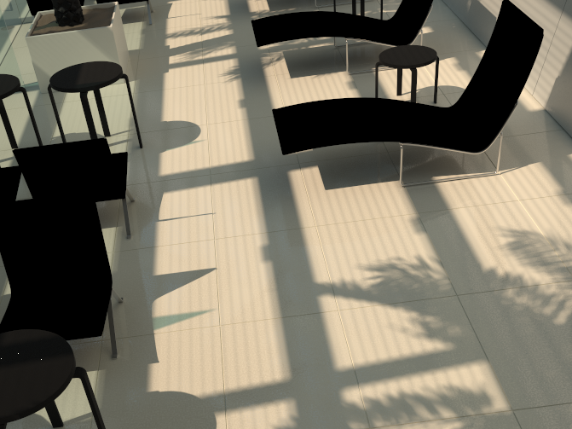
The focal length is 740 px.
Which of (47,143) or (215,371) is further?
(47,143)

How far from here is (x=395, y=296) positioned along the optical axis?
519cm

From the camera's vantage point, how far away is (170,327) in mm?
5074

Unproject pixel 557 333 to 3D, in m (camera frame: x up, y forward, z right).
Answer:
(-0.75, 4.72, 1.72)

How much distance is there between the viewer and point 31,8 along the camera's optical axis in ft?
35.9

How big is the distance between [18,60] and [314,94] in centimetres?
437

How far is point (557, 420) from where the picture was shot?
4077mm

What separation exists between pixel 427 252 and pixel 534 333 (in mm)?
1139

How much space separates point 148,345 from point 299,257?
1.40 meters

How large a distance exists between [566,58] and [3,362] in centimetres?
582

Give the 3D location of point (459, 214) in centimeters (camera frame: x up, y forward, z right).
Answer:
(-1, 606, 138)

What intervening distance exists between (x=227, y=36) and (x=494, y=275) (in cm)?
619

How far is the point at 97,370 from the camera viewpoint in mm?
4739

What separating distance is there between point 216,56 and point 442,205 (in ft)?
14.9

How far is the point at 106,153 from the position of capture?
229 inches

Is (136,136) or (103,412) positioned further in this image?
(136,136)

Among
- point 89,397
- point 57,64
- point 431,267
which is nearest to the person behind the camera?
point 89,397

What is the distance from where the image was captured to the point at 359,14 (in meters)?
10.7

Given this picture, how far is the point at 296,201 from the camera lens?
21.2ft

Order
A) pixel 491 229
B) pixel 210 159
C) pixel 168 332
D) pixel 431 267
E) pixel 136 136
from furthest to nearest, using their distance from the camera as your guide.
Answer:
1. pixel 136 136
2. pixel 210 159
3. pixel 491 229
4. pixel 431 267
5. pixel 168 332

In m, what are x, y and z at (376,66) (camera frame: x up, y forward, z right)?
(1.40, 7.70, 0.87)

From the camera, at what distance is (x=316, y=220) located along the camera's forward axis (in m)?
6.16

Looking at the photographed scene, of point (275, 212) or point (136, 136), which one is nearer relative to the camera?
point (275, 212)
